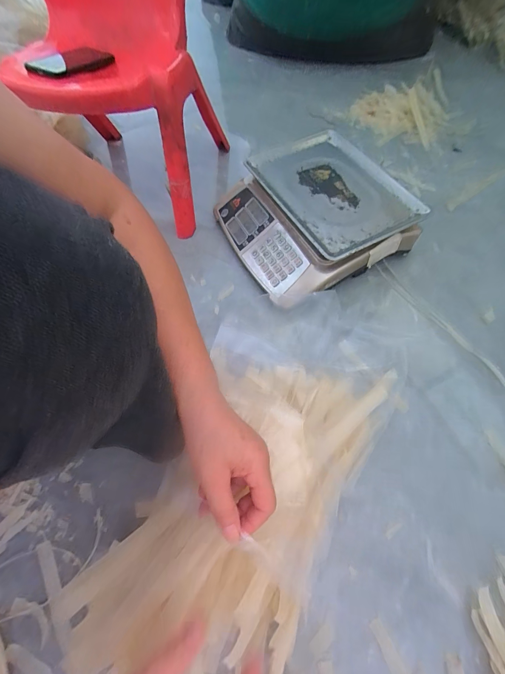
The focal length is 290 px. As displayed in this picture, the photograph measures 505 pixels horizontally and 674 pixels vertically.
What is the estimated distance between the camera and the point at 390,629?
0.374m

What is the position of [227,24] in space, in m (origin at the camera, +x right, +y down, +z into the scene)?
(-0.100, -1.229, 1.151)

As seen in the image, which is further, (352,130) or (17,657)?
(352,130)

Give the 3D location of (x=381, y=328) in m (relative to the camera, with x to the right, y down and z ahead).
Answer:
(0.239, -0.015, 0.541)

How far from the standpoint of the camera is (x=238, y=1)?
1029 mm

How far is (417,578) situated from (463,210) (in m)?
0.746

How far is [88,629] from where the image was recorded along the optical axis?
28.2 centimetres

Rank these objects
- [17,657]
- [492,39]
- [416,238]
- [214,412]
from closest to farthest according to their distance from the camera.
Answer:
[214,412], [17,657], [416,238], [492,39]

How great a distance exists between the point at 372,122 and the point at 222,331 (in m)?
0.844

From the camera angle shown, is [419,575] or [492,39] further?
[492,39]

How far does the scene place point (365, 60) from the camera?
1061 mm

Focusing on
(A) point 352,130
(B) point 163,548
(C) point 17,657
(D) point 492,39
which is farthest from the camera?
(D) point 492,39

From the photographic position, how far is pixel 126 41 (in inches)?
24.71

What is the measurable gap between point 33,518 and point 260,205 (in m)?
0.701

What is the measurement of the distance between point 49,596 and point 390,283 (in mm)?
766

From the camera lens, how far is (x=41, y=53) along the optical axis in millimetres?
606

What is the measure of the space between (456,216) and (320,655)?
0.849 m

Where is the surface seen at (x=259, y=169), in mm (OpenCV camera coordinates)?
(16, -386, 677)

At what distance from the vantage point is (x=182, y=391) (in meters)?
0.257

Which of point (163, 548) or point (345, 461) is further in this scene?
point (345, 461)

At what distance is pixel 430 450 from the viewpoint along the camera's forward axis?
466mm

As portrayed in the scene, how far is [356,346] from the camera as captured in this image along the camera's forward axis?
1.728ft

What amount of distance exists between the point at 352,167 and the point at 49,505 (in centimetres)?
85.8
